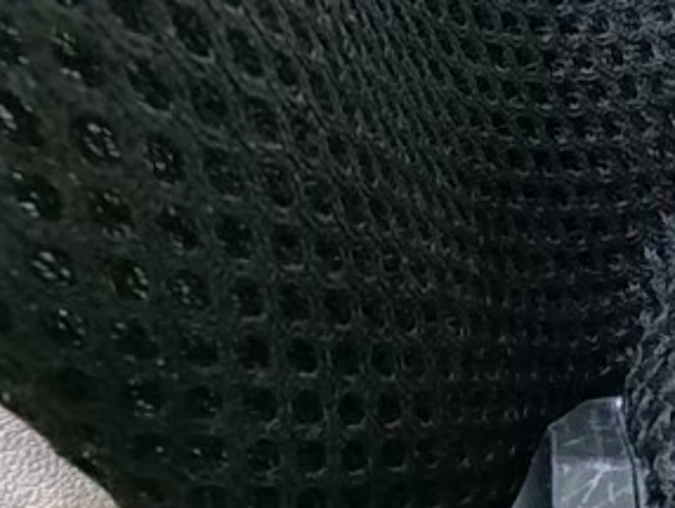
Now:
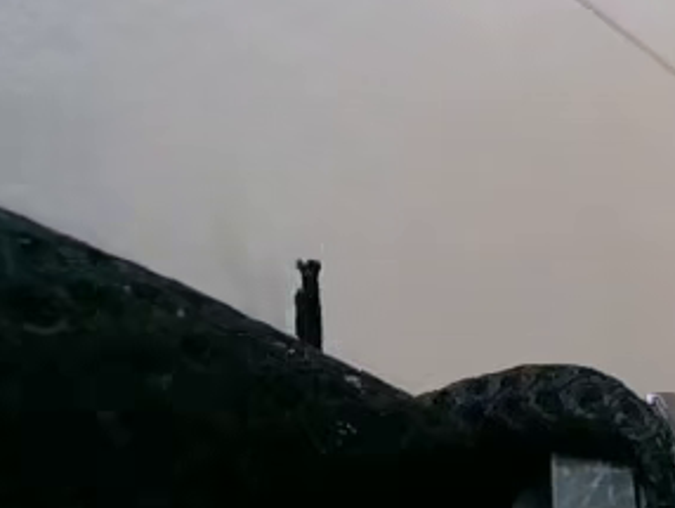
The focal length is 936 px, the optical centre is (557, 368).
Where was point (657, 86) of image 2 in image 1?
out of view
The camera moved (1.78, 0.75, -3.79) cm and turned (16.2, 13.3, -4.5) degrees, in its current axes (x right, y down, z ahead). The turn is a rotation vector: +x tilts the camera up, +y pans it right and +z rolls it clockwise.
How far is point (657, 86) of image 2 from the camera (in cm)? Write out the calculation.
In image 1: out of view, so can't triangulate
Depth by eye ~ 30.4 cm
